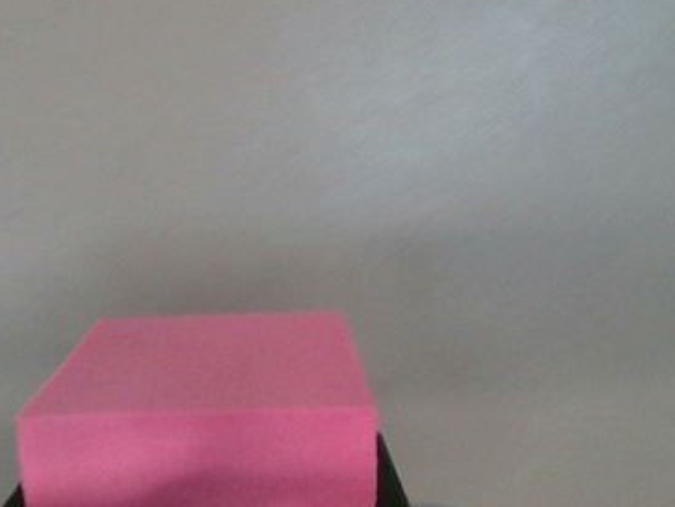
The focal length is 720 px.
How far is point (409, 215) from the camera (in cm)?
26.5
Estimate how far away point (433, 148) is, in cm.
26.3
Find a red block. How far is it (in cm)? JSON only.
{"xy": [196, 450], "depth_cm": 12.5}
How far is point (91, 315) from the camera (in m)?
0.28
